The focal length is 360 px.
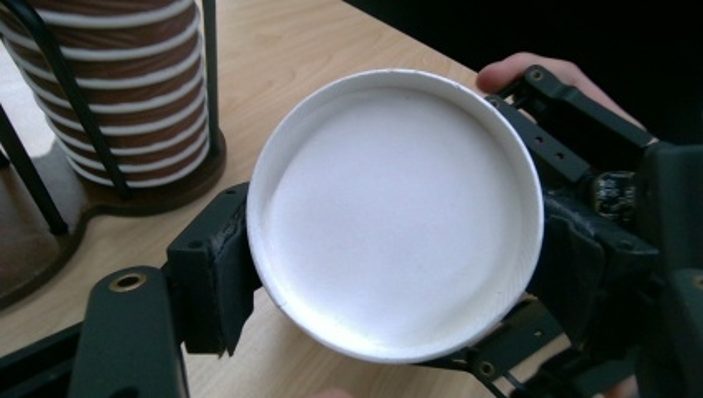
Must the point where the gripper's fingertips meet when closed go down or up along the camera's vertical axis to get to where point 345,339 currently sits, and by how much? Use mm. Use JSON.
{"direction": "down", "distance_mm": 23}

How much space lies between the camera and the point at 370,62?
42.9cm

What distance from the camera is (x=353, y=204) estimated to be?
0.088 meters

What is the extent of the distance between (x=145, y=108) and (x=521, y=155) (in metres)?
0.180

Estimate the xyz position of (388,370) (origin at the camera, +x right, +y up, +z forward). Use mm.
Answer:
(20, -94, 197)

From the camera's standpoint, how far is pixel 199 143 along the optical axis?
0.232m

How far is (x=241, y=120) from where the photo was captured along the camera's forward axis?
0.307m

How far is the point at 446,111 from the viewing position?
8.7 centimetres

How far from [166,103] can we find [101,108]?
29 mm

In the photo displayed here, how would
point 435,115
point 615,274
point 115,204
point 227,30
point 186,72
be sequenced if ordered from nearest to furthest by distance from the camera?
point 615,274
point 435,115
point 186,72
point 115,204
point 227,30

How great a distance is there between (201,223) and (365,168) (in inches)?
1.58

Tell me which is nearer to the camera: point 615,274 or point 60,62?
point 615,274

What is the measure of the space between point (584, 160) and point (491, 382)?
0.099 meters

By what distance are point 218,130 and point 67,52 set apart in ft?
0.336

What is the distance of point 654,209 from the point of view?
0.110m

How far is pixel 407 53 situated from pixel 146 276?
0.463 m

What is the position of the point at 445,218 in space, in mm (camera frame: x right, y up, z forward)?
(22, -4, 86)

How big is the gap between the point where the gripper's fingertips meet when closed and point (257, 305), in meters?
0.123

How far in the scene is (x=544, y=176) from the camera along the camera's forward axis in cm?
14.6

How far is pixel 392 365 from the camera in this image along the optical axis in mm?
201

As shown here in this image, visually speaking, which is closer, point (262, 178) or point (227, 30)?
point (262, 178)

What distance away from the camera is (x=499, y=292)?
7.8 cm

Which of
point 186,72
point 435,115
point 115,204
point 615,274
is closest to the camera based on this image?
point 615,274

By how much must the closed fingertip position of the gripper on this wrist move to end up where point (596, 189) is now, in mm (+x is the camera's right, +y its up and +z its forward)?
(82, 11, 21)

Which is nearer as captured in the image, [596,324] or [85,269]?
[596,324]

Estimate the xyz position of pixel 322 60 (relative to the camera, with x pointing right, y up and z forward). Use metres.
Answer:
(-0.033, 0.157, 0.407)

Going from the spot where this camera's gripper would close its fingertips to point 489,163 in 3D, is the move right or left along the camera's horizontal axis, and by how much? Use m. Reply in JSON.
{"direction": "right", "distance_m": 0.023}
